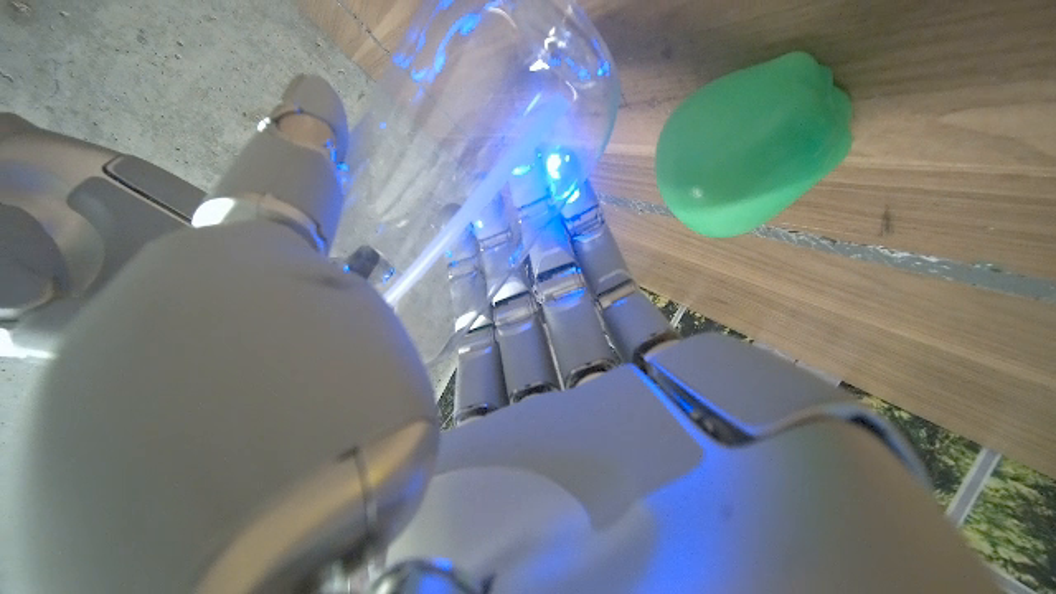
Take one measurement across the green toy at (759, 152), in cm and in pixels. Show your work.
Real span ≈ 6.3 cm
Edge pixels: (708, 84), (795, 200)
Apparent span = √((795 - 708)² + (200 - 84)²) = 145 px
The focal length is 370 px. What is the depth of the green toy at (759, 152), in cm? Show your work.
Depth = focal length · real span / apparent span = 370 · 6.3 / 145 = 16.1 cm
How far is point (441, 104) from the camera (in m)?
0.133
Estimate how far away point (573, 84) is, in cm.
12.3
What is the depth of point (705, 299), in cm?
49.0
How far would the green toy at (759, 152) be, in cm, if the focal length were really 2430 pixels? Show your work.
Depth = focal length · real span / apparent span = 2430 · 6.3 / 145 = 105.6 cm
